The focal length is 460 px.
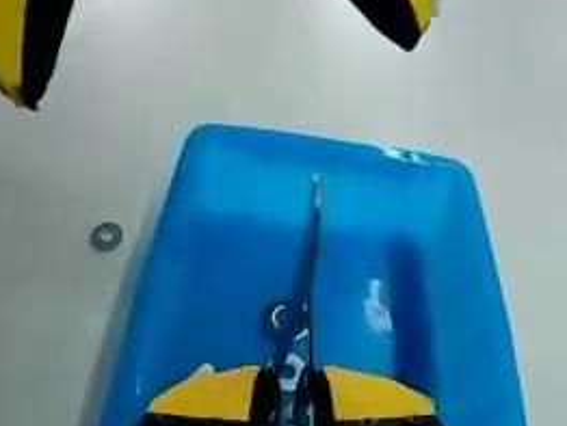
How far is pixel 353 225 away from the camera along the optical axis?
0.217 metres

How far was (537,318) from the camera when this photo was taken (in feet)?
0.665

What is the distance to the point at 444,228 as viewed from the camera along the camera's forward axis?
195 mm

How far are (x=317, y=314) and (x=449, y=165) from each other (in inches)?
3.40

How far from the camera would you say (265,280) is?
202mm

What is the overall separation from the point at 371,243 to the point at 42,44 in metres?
0.177

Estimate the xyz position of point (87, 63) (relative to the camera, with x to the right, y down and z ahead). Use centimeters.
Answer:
(-14.3, -10.5, 29.8)

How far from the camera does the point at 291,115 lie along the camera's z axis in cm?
28.5

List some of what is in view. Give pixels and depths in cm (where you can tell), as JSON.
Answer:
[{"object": "washer", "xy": [102, 236], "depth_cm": 20.7}, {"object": "container", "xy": [423, 288], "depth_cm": 20.0}, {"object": "metal tweezers", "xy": [314, 251]}]

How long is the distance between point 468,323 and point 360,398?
0.085 m

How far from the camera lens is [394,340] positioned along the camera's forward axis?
0.188 m

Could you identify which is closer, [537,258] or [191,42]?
[537,258]

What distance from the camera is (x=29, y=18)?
0.203ft

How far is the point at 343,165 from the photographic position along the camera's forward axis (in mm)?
195

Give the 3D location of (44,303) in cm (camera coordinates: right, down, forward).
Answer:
(-10.4, 4.2, 17.9)

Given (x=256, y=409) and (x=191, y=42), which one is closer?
(x=256, y=409)

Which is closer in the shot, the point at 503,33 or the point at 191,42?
the point at 191,42

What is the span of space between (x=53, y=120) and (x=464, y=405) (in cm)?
26.7
